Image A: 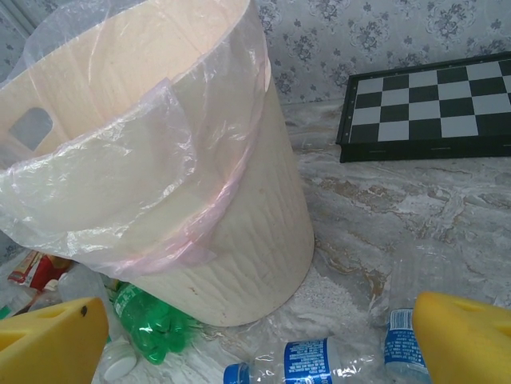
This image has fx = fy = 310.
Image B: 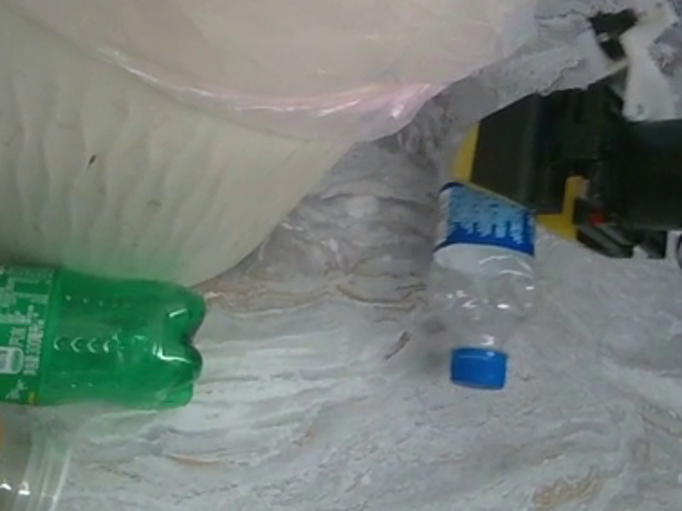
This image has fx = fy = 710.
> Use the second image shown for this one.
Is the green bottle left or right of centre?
left
